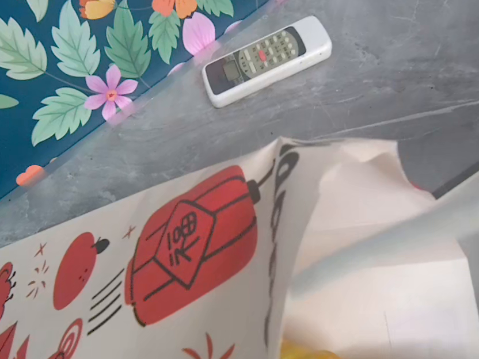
The overall length of the white remote control works out to thirteen centimetres.
The distance between the lens and the white remote control is thirty-nine centimetres.
